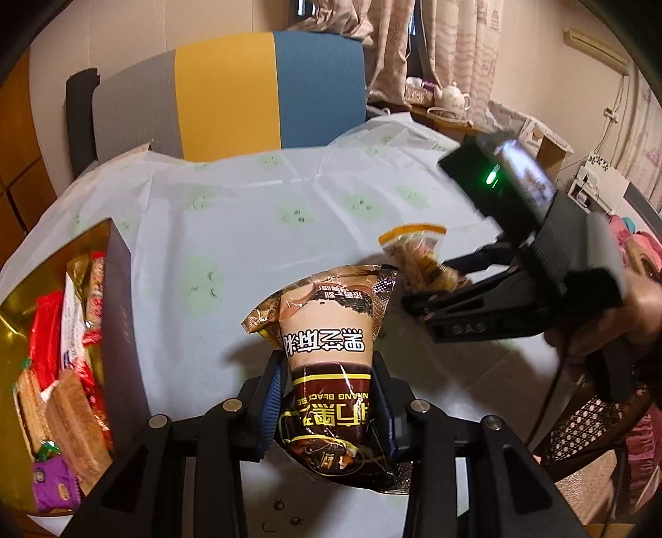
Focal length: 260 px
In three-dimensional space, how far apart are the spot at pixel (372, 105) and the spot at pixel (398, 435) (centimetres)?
130.6cm
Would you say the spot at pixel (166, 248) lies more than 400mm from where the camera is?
no
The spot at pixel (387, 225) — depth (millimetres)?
291mm
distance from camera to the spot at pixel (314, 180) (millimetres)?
351mm
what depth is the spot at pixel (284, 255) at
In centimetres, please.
24.2cm
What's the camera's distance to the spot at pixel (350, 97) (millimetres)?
803mm
